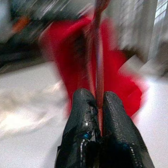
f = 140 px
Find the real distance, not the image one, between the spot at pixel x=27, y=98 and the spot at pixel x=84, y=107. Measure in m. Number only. 0.349
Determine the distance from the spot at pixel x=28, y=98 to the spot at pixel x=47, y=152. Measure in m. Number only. 0.169
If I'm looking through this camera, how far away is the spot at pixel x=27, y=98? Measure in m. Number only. 0.383
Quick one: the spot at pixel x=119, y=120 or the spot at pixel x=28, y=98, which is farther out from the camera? spot at pixel x=28, y=98
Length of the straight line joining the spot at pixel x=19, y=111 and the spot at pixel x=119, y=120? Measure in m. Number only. 0.350
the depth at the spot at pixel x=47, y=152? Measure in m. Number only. 0.266
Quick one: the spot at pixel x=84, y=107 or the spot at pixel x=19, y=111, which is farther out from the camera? spot at pixel x=19, y=111
